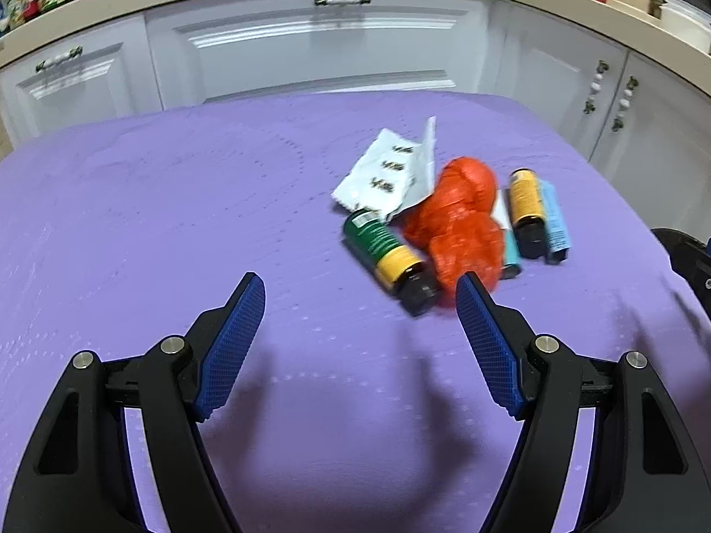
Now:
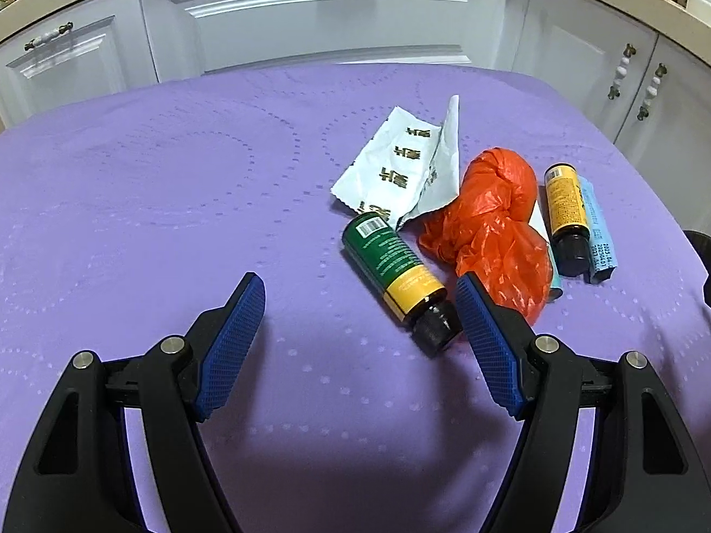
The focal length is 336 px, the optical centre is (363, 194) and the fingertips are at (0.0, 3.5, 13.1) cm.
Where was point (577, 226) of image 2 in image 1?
[534, 217]
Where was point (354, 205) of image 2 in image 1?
[351, 207]
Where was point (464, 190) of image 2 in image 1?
[436, 189]
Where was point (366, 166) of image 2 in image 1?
[359, 176]
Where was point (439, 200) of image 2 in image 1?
[417, 198]
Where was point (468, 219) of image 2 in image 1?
[438, 210]
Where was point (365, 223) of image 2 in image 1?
[360, 216]
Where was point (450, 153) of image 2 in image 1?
[426, 163]
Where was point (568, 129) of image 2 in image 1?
[536, 141]
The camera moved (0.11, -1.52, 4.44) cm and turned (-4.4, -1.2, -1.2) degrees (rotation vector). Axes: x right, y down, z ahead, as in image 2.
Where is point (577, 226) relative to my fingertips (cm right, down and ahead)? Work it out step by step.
Match in image 1: (534, 217)
Lens distortion: too large to triangulate
Depth by eye ≈ 15.6 cm
Right of the camera ≈ 11.8 cm
Down from the camera ≈ 1.7 cm
Offset = (right, down, depth) - fingertips = (11.8, 1.7, 15.6) - (0.0, 3.5, 13.1) = (11.8, -1.8, 2.5) cm
Between the fingers? no
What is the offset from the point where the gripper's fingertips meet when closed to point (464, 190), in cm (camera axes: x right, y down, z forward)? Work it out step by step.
Match in image 1: (436, 189)
Lens distortion: small
Corrected for the turn = (436, 189) rotated by (4.4, 1.2, 1.2) degrees = (444, 165)
Disparity in y = 165 - 190 = -25 px
Pixels from centre = 165 - 194 = -29 px
Depth = (focal length · move down - pixels from centre · move ahead) / disparity = (336 · (-1.52) - (-29) · 4.44) / (-25) = (-510.72 - (-128.76)) / (-25) = -381.96 / (-25) = 15.3 cm
Right of the camera ≈ 4.8 cm
Down from the camera ≈ -0.2 cm
Offset = (right, down, depth) - fingertips = (4.8, -0.2, 15.3) - (0.0, 3.5, 13.1) = (4.8, -3.7, 2.2) cm
Between the fingers? no
